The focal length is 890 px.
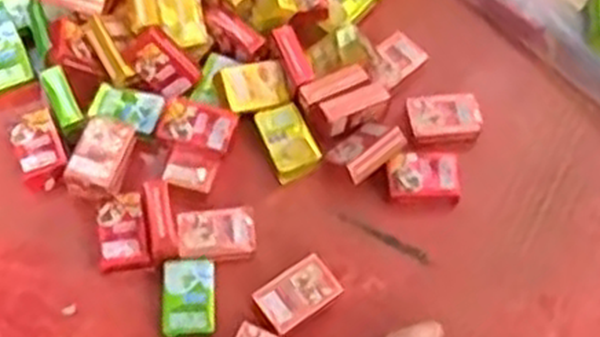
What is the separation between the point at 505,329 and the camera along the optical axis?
0.974 feet

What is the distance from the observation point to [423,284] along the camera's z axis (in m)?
0.302

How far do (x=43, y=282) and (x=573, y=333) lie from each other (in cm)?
17.5

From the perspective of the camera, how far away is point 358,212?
0.312 metres

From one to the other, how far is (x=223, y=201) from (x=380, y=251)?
2.22 inches

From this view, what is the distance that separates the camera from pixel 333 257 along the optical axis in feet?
0.992

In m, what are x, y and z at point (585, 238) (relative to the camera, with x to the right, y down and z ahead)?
(0.099, 0.024, 0.314)

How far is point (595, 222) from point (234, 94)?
13.4 centimetres

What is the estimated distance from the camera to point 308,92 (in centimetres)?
31.4

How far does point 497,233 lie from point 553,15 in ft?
0.307

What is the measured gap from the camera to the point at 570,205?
1.045 feet

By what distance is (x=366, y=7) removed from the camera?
0.347 meters

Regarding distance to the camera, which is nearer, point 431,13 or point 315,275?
point 315,275

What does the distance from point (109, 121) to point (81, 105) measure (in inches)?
0.85

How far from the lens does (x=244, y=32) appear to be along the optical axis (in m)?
0.329

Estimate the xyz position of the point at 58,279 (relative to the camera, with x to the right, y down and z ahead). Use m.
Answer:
(-0.080, 0.037, 0.296)

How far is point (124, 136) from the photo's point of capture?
1.001 feet

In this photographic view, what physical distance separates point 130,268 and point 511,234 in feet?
0.429

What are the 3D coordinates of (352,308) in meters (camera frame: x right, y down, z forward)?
(0.017, 0.046, 0.295)
